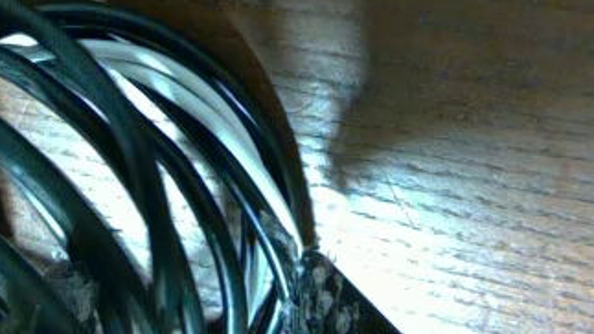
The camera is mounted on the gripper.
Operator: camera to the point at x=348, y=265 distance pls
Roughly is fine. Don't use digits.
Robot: twelve centimetres
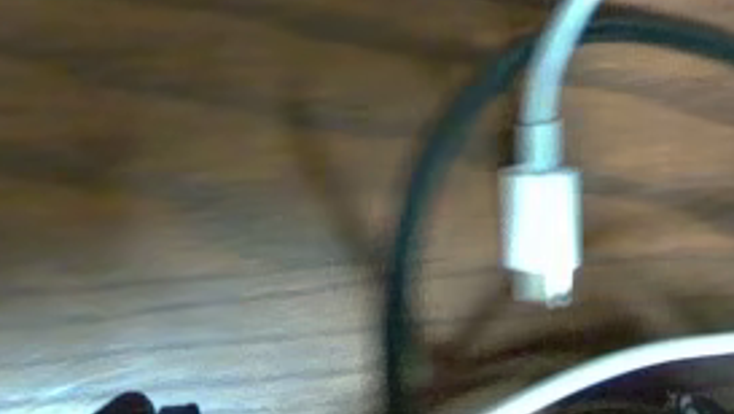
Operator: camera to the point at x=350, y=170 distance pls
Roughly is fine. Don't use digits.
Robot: fourteen centimetres
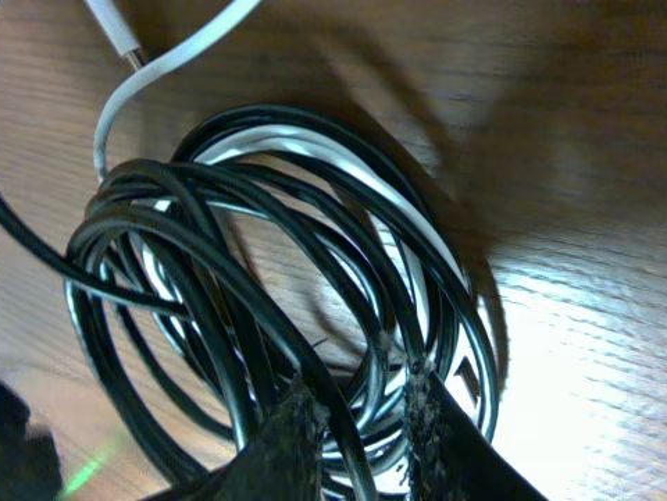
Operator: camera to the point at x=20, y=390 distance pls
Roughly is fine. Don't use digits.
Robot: twenty-nine centimetres
